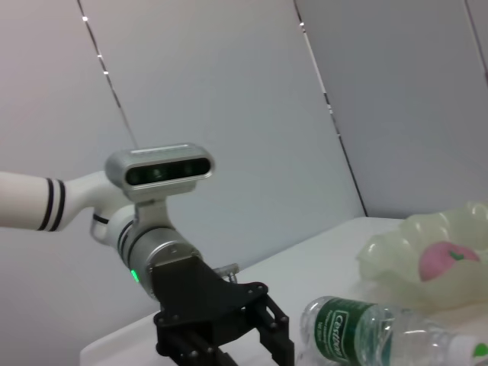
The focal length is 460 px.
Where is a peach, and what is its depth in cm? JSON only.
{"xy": [446, 258], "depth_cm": 49.6}
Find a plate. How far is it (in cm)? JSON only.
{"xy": [396, 252], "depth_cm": 59.3}
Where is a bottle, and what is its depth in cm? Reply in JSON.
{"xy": [366, 332], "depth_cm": 39.6}
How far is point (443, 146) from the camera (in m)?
0.714
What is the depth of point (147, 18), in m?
0.851
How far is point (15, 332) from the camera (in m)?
0.798
